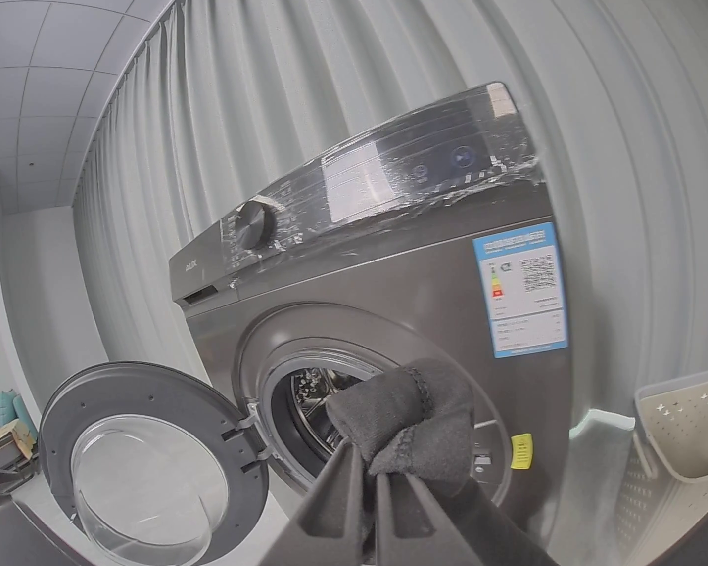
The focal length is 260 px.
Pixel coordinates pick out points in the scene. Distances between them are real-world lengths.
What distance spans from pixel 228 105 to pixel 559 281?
1324 millimetres

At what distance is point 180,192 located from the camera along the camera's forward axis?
1.155 metres

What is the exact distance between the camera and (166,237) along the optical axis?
1273 millimetres

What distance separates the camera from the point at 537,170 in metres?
0.163

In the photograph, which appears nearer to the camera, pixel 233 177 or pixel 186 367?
pixel 233 177

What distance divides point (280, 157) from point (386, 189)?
2.729ft

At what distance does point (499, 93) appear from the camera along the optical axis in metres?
0.171

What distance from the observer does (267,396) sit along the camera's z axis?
0.389m

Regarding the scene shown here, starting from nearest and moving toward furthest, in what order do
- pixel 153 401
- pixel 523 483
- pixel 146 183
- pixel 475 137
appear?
1. pixel 475 137
2. pixel 523 483
3. pixel 153 401
4. pixel 146 183

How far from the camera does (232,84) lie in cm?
93.9

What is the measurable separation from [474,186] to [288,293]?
231mm

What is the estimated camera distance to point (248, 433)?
0.410 metres

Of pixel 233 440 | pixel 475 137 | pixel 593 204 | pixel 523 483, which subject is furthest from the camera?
pixel 593 204

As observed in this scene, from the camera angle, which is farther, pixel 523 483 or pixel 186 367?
pixel 186 367

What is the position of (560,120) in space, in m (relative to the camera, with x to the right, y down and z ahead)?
(0.593, -0.490, 0.549)

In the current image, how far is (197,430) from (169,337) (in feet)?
4.951

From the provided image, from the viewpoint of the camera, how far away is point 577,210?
1.872 ft

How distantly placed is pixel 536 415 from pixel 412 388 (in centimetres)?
21.9

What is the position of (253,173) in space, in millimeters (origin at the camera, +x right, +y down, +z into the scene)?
(-409, -447, 973)

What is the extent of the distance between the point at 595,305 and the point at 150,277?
2302mm

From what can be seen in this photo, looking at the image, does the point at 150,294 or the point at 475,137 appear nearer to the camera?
the point at 475,137

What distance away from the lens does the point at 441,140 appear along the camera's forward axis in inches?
7.77

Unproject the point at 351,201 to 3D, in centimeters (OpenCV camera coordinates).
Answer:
(-0.3, -7.7, 24.1)
